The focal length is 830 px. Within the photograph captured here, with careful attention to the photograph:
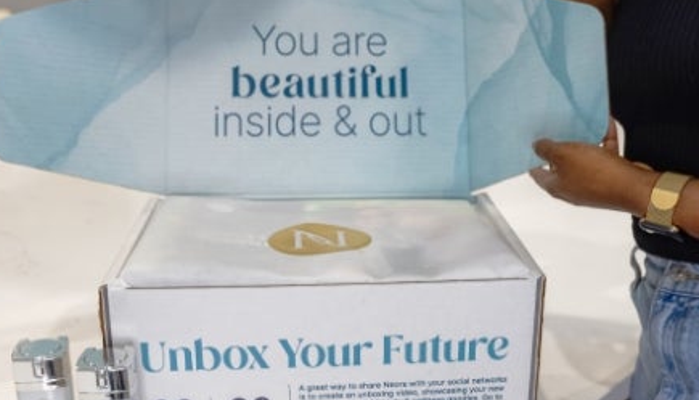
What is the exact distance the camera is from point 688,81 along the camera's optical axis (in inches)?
29.3

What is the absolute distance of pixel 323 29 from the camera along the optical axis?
74 centimetres

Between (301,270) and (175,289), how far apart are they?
3.6 inches

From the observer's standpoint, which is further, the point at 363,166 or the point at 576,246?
the point at 576,246

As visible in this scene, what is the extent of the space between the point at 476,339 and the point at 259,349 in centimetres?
17

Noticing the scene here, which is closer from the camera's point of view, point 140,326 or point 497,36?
point 140,326

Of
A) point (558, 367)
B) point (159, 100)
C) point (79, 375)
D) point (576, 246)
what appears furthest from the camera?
point (576, 246)

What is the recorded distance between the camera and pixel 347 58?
29.3 inches

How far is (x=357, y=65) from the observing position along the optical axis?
0.74m

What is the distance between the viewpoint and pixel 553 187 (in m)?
0.77

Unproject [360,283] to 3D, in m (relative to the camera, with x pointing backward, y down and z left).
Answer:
(-0.62, 0.06, -0.01)

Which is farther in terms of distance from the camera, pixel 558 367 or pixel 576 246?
pixel 576 246

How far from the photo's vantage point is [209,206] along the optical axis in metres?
0.75

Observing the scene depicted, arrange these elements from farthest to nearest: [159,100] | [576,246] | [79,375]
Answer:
[576,246], [159,100], [79,375]

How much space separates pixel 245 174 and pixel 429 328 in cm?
24

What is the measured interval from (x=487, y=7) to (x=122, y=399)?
0.45 m

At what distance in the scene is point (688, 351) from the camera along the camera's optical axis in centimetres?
74

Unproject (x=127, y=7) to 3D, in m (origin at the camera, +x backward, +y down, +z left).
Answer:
(-0.72, -0.16, 0.19)

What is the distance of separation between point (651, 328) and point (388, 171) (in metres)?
0.31

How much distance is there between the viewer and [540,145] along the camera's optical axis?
751 mm

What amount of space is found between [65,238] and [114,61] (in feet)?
2.09

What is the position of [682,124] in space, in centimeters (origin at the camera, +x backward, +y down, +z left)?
(-78, -7, -32)

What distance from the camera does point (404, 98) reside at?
0.75 m
